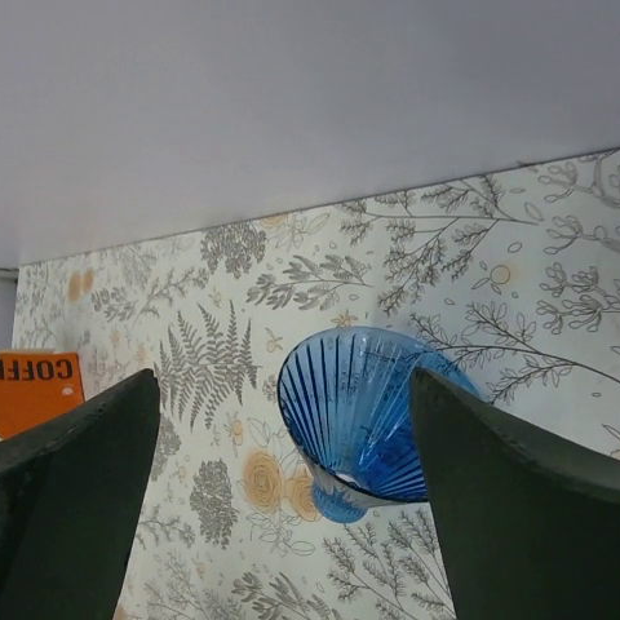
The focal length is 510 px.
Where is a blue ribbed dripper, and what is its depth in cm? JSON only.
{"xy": [368, 419], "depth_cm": 24.1}
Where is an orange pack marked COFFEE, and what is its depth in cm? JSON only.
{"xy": [17, 385], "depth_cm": 52.4}
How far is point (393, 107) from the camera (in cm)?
18.8
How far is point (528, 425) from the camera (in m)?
0.097
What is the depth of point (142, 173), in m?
0.285
